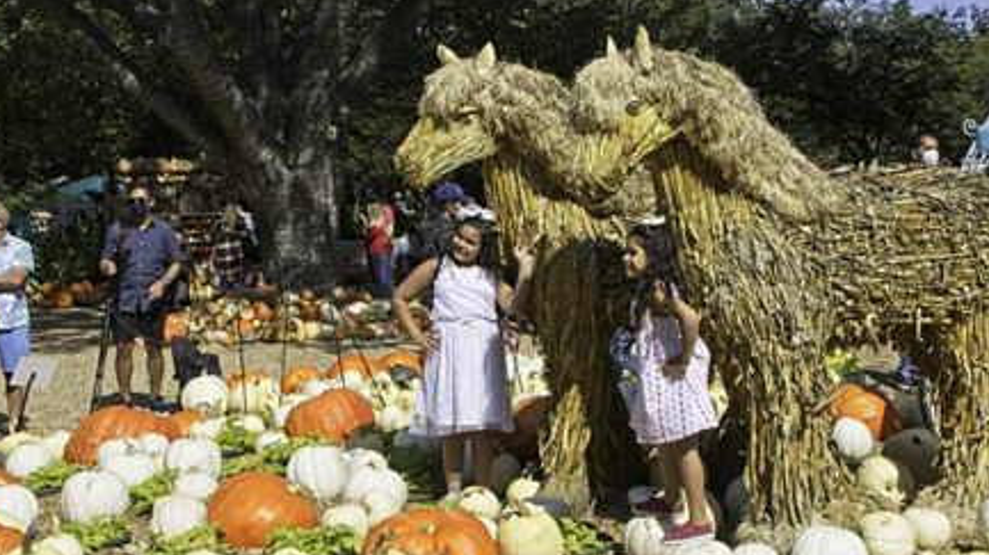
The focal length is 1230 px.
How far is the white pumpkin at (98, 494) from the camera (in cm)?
695.7
